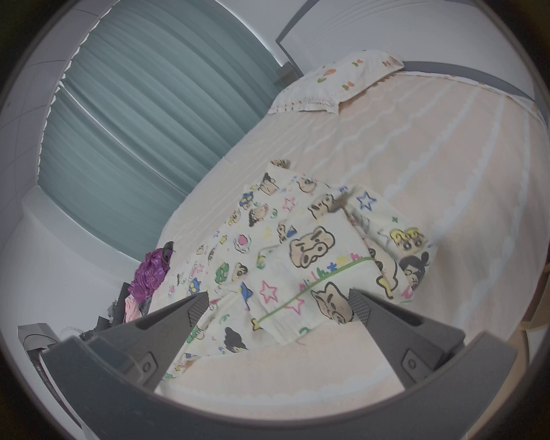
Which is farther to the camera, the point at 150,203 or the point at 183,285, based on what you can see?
the point at 150,203

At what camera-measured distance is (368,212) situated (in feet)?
0.53

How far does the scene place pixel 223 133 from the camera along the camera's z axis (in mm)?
1288

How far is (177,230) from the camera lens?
806 millimetres

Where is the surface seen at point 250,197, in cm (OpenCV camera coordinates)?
(-6.1, -5.7, 36.4)

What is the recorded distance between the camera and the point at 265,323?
0.14m

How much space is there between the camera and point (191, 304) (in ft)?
0.23

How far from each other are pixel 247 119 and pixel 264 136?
0.86 meters

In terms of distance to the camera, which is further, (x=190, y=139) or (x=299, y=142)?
(x=190, y=139)

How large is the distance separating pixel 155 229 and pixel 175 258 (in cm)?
159.9

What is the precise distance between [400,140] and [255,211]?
1.002ft

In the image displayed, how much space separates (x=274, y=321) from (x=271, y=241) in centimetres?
12.9

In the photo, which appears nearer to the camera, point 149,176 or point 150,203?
point 149,176

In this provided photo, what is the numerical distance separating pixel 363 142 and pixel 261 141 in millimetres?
518

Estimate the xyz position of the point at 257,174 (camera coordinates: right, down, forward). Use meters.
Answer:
(-0.056, -0.145, 0.453)

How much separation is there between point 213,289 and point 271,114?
1082 mm

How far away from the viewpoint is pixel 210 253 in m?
0.36

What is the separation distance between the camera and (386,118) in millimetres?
224

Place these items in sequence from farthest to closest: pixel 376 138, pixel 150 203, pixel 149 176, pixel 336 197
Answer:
pixel 150 203 → pixel 149 176 → pixel 376 138 → pixel 336 197

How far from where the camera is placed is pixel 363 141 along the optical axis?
0.23 metres

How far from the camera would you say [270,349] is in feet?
0.46

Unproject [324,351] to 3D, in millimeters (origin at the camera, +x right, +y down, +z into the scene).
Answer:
(50, 129, 113)

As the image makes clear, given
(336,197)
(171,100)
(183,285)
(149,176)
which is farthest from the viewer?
(149,176)
